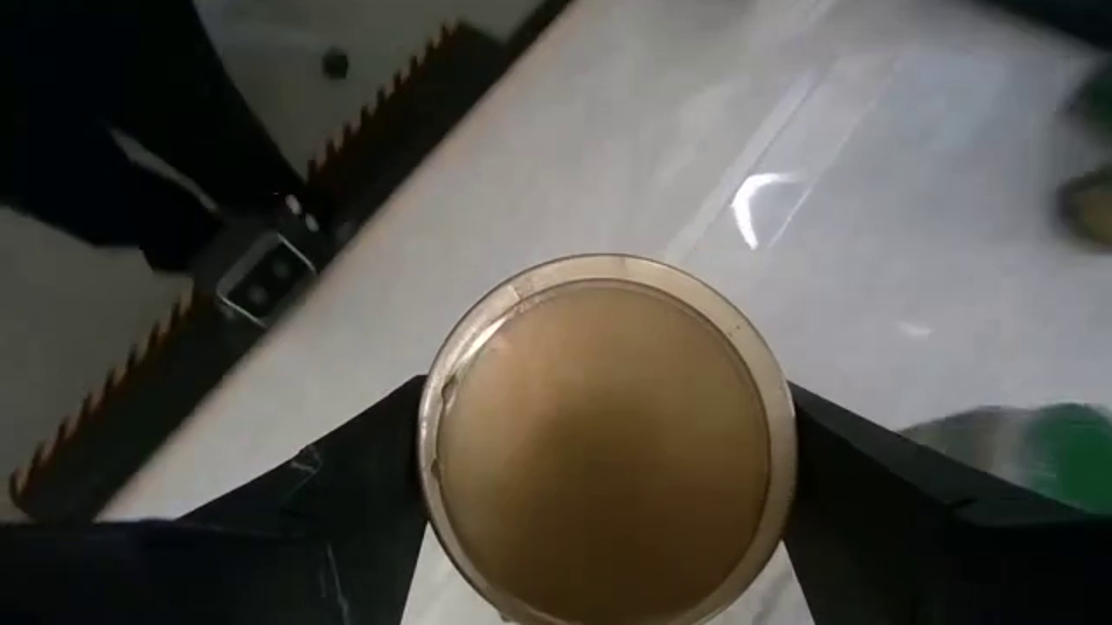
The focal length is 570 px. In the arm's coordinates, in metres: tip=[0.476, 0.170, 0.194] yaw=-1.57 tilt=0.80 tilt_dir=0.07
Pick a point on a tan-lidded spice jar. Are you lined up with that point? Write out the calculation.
Tan-lidded spice jar: pixel (607, 433)
Spot straight below the gripper: (607, 409)
Offset right in the image ≈ -0.001 m
Offset up in the image ≈ -0.009 m
Image right, in the arm's axes = (cos(yaw), sin(yaw)) = (cos(-1.57), sin(-1.57)) = (0.001, -1.000)
Image up, in the arm's axes = (-sin(yaw), cos(yaw)) = (1.000, 0.001)
Move = offset right × image right + offset up × image up = -0.001 × (0.001, -1.000) + (-0.009) × (1.000, 0.001) = (-0.009, 0.001) m
New position = tip + move = (0.476, 0.170) + (-0.009, 0.001) = (0.467, 0.171) m
Distance to move = √((-0.009)² + 0.001²) = 0.009 m
Lined up (within 0.02 m)? 0.009 < 0.02, so yes
